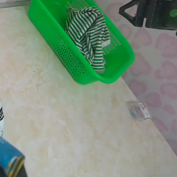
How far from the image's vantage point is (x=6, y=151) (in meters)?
0.09

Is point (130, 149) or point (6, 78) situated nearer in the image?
point (6, 78)

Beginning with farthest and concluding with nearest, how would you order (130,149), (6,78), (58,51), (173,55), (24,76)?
(173,55)
(130,149)
(58,51)
(24,76)
(6,78)

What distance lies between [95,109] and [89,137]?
0.302 ft

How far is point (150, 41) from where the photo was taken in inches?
32.48

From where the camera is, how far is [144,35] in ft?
2.71

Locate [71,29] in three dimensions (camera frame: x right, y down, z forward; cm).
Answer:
(-5.3, -17.6, 65.1)

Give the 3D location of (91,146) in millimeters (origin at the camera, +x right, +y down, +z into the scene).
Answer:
(0, 141, 592)

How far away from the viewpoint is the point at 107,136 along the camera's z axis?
65.0 centimetres

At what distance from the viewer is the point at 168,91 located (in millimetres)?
853

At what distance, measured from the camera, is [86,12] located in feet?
2.16

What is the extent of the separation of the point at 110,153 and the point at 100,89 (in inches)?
7.34

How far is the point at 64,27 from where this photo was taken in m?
0.74

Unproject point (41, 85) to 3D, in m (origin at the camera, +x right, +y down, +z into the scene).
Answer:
(-0.129, -0.006, 0.555)

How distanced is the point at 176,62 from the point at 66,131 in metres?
0.46

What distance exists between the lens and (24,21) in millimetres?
615

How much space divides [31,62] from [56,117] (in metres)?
0.16

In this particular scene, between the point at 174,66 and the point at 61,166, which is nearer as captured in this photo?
the point at 61,166

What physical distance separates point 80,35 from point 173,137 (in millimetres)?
498

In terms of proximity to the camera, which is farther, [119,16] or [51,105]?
[119,16]

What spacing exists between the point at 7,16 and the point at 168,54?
56.2 cm

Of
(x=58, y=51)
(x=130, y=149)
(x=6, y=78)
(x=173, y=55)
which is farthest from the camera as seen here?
(x=173, y=55)

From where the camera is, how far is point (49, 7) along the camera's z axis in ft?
2.40
